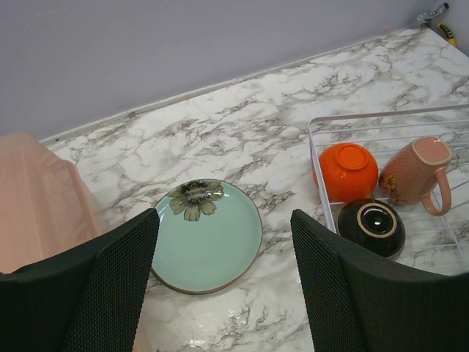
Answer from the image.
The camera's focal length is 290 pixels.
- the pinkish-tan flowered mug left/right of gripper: right
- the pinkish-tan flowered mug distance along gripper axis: 0.20m
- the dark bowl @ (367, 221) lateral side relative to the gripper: right
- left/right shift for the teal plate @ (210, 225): 0.04m left
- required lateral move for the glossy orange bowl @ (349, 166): right
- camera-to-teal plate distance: 0.50m
